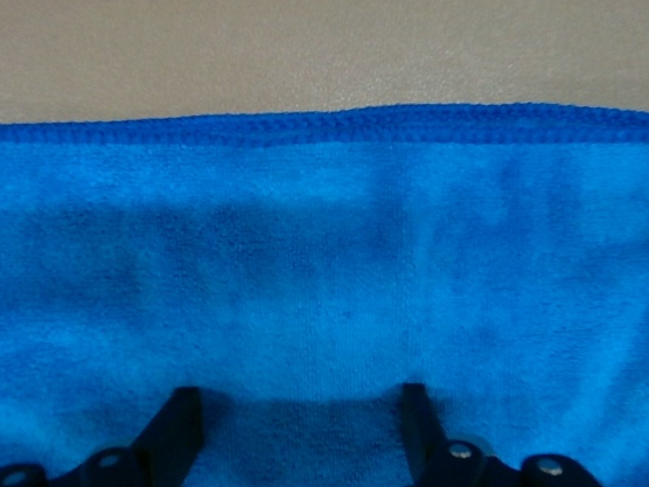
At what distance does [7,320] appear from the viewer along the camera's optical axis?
0.478 feet

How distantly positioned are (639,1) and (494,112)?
0.189 ft

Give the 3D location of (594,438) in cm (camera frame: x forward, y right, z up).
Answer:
(14.5, 8.8, -6.3)

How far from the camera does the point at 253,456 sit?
15.0 cm

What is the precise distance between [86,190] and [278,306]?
0.230ft

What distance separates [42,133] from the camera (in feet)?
0.458

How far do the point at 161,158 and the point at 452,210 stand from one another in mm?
92

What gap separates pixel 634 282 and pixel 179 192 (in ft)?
0.481

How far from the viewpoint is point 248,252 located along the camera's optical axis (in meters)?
0.143

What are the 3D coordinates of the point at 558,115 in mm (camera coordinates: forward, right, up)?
(137, 72, 40)

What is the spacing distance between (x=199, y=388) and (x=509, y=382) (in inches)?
3.97

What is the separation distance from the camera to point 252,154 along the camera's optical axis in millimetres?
140

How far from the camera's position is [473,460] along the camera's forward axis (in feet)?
0.351

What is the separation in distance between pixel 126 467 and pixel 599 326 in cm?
14.2

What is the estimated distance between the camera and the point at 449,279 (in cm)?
14.3

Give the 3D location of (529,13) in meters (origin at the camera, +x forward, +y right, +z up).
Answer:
(0.138, 0.064, 0.072)

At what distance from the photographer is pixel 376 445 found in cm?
14.9

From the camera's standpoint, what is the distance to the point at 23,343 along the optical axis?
14.6 cm
